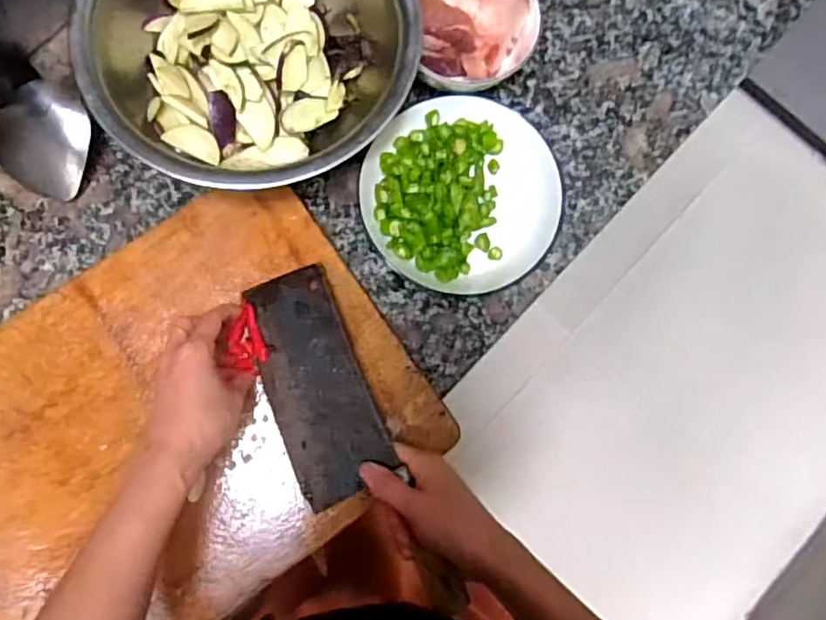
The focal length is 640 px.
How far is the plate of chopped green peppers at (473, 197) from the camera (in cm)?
56.2
